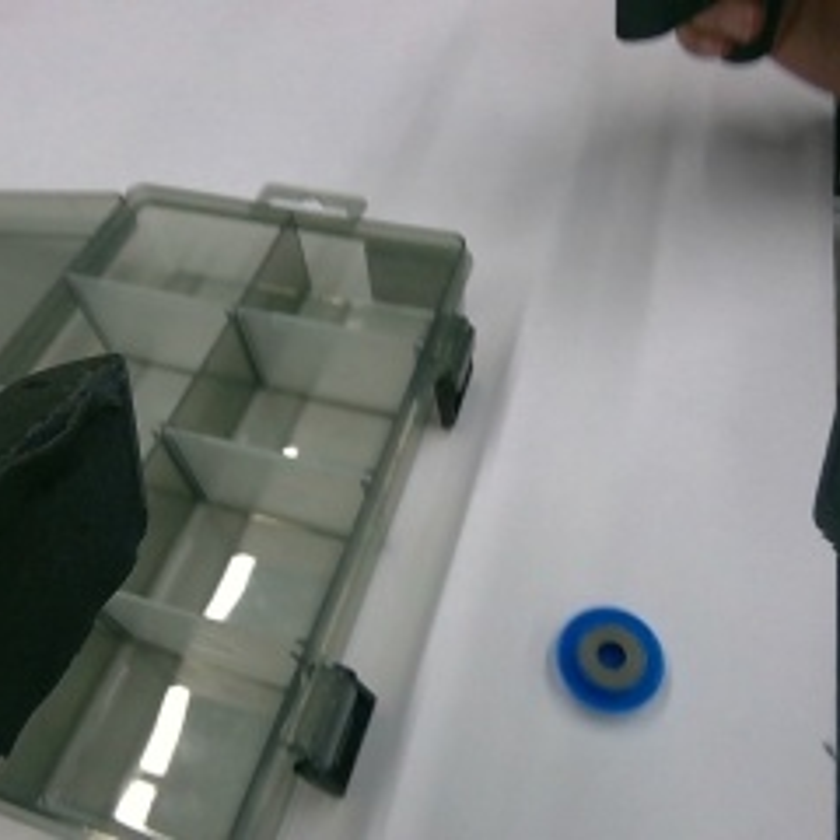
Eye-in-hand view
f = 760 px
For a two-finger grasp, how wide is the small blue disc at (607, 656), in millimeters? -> Around 28 millimeters across.
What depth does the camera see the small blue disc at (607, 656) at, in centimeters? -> 21.1 centimeters from the camera.
